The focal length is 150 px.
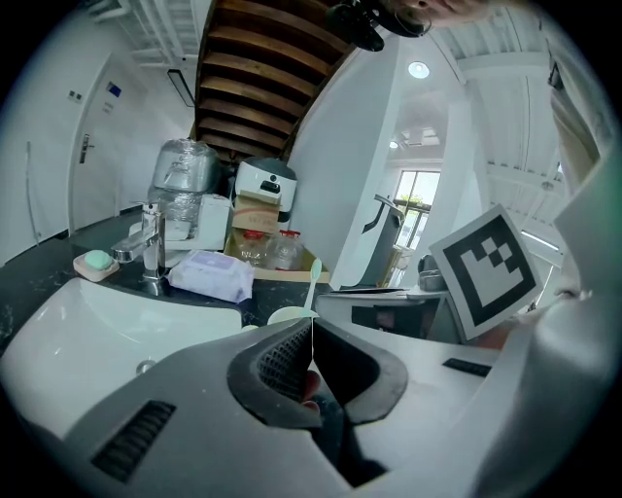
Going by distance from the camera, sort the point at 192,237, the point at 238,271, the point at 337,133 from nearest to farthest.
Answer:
1. the point at 238,271
2. the point at 192,237
3. the point at 337,133

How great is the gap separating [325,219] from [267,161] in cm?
69.8

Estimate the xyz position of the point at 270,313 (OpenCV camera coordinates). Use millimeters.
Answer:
(-89, 145, 298)

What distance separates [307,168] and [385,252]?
1.146 m

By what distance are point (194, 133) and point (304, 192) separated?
5.937 feet

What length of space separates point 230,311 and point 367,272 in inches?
48.95

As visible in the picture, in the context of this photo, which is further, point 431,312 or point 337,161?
point 337,161

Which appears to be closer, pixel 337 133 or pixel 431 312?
pixel 431 312

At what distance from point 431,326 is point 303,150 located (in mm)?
2028

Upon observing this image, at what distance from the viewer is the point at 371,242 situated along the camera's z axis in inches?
47.45

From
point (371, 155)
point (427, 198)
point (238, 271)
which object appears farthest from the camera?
point (427, 198)

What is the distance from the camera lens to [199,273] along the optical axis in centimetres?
24.9

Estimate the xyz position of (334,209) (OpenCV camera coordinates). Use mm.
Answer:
(147, -238, 905)

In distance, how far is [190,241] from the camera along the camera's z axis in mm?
787

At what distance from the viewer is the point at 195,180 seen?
986 mm

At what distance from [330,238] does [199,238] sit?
0.844 meters

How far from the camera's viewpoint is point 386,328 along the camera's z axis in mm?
107

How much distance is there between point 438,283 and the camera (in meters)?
0.087

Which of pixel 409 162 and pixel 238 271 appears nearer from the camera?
pixel 238 271

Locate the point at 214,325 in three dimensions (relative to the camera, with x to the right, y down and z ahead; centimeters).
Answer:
(-17.9, 14.4, 22.2)

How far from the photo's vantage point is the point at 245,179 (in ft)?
3.556

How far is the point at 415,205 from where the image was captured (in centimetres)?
494.5

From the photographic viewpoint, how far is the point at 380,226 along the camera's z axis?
1.195 m
